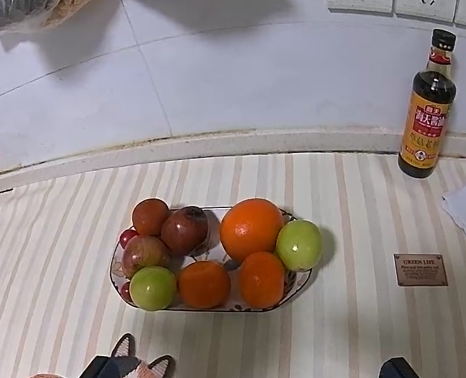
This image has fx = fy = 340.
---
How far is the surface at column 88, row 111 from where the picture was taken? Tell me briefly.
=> It's about 0.559 m away.
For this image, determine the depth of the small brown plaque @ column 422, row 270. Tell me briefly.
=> The camera is 0.397 m from the small brown plaque @ column 422, row 270.
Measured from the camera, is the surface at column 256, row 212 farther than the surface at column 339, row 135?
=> No.
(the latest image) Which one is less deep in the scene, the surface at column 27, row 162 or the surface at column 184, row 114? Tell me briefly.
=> Going with the surface at column 184, row 114.
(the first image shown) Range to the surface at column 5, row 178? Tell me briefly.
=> It's about 0.679 m away.
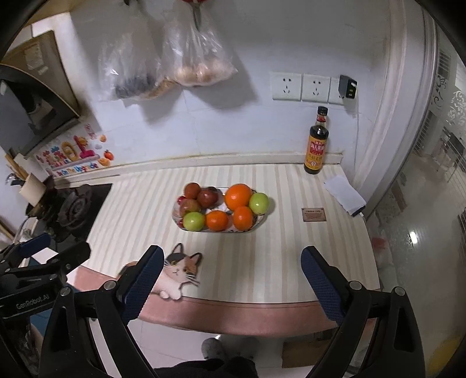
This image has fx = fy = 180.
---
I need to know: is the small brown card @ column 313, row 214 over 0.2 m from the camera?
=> Yes.
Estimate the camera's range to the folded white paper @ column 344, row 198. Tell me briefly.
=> About 0.506 m.
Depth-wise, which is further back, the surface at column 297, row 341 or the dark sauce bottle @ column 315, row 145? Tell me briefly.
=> The surface at column 297, row 341 is further.
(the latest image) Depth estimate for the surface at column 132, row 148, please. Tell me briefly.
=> About 0.651 m from the camera.
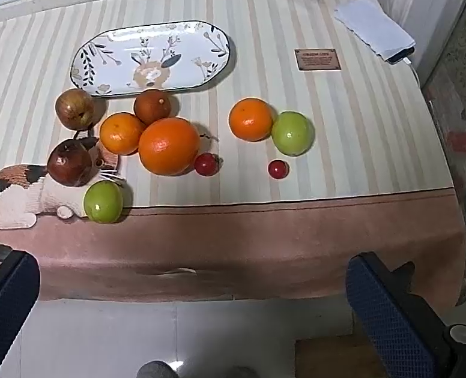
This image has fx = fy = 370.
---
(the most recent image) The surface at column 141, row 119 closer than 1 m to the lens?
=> Yes.
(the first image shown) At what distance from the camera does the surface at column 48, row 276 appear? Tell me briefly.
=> It's about 0.499 m away.
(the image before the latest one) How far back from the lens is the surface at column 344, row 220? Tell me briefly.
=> It's 0.473 m away.
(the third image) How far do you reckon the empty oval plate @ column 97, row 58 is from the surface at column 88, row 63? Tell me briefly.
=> Around 0.021 m, point to point.
